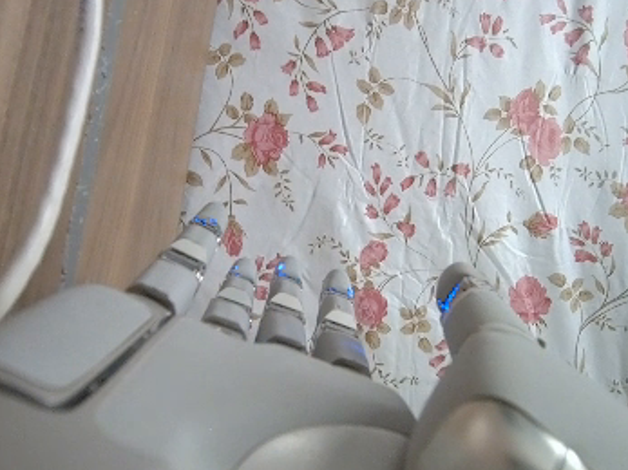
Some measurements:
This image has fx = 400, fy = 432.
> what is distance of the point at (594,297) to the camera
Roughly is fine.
about 58 centimeters
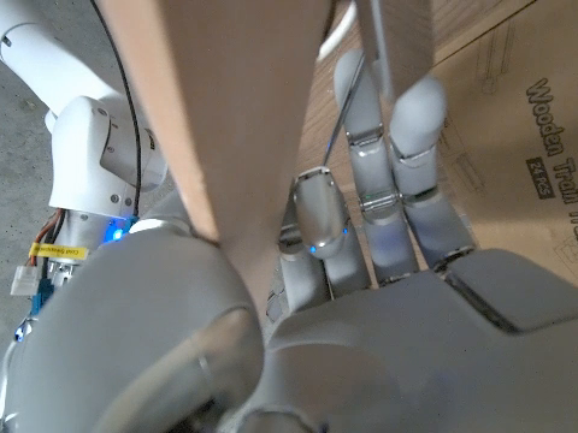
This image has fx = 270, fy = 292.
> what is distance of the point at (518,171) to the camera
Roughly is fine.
about 18 centimeters
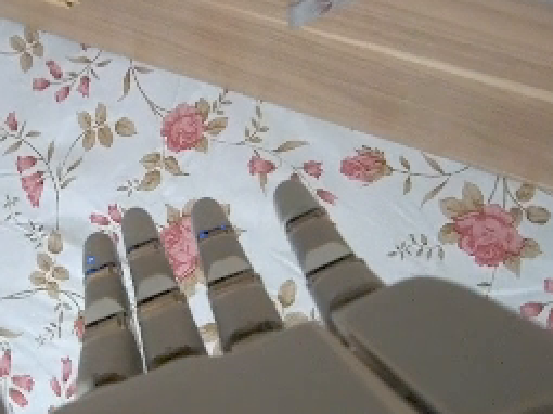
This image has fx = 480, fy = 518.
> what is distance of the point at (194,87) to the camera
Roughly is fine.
about 53 centimeters
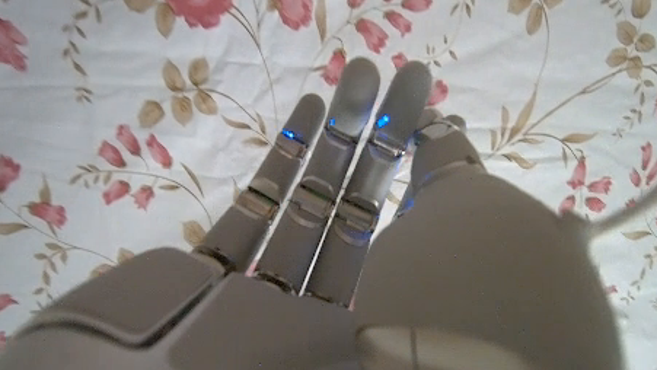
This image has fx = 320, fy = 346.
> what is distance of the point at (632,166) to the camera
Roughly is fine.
about 32 centimeters
